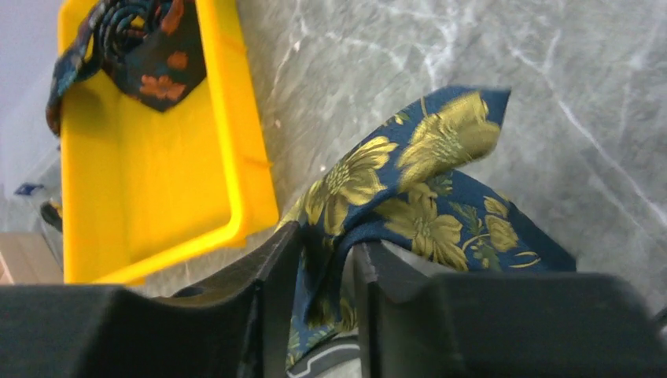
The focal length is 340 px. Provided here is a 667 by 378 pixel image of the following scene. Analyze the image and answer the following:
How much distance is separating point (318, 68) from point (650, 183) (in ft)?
0.799

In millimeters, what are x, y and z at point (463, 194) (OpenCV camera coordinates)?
(57, 3, 157)

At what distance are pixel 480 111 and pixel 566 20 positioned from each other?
151 mm

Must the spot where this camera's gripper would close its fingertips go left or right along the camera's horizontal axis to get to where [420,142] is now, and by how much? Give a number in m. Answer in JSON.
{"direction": "right", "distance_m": 0.035}

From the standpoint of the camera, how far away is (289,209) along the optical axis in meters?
0.295

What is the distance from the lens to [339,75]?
0.289m

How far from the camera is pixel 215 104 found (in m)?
0.265

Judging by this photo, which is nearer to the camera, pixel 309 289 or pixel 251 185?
pixel 309 289

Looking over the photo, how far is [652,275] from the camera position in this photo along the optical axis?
17.7 centimetres

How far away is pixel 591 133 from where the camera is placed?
198mm

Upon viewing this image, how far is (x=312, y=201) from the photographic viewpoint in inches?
5.72

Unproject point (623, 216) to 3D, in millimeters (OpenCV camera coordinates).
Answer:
(156, 16, 186)

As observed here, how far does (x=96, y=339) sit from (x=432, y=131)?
11.5cm

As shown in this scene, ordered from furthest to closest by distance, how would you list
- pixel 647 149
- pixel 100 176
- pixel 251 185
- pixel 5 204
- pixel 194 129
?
pixel 5 204
pixel 100 176
pixel 194 129
pixel 251 185
pixel 647 149

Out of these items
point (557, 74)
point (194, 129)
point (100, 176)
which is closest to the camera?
point (557, 74)

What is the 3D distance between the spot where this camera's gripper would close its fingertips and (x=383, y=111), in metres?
0.145

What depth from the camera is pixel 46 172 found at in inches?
18.09

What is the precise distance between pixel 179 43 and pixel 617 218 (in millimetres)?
371

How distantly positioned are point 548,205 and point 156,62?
1.183 ft

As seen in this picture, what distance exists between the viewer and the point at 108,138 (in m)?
0.417

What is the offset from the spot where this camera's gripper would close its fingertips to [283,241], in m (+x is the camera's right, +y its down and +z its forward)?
(-0.013, 0.000, -0.033)

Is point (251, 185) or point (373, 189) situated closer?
point (373, 189)

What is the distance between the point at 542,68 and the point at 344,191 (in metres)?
0.170

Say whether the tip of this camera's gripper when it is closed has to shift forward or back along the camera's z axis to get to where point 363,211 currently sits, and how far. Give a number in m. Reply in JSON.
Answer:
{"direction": "back", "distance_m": 0.024}

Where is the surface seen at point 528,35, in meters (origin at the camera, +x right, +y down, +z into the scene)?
(0.124, -0.100, 0.222)

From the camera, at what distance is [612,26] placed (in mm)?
200

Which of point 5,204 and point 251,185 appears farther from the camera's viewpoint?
point 5,204
